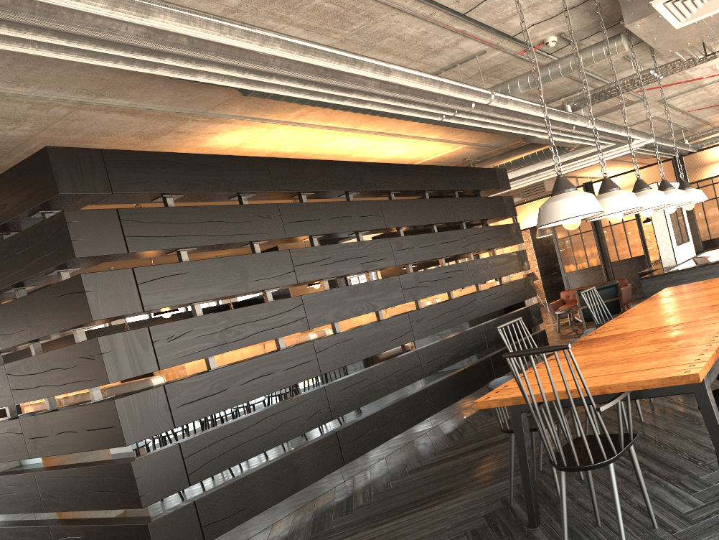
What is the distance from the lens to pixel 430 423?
6083 mm

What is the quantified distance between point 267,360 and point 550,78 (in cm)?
316

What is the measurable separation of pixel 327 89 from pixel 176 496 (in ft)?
9.00

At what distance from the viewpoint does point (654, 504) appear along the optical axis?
282cm

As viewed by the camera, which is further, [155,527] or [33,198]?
[33,198]

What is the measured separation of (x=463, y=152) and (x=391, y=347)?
3.57m

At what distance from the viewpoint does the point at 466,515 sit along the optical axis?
11.8 feet

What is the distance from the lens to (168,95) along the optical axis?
4685 mm

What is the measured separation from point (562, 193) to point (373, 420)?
10.9 feet

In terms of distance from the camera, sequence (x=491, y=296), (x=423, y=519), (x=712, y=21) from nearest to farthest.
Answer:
(x=423, y=519), (x=712, y=21), (x=491, y=296)

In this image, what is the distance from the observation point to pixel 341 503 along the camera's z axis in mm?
4645

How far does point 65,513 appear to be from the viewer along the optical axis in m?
4.89

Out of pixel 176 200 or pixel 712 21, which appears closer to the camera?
pixel 712 21

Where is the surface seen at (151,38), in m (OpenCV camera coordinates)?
(-0.84, -0.99, 2.96)

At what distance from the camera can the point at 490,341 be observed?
7021 mm

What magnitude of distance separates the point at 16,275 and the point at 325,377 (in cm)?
212

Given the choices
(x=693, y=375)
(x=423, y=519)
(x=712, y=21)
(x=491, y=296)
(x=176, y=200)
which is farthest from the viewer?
(x=491, y=296)

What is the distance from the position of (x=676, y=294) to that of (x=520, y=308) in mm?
2983

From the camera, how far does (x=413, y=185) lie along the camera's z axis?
6.61 meters

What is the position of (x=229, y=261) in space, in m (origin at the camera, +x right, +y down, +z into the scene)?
(-0.90, -0.06, 4.89)

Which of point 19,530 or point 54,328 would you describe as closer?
point 54,328

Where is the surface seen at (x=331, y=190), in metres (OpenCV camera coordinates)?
(-0.23, -0.72, 5.75)

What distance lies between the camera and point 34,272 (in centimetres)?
456
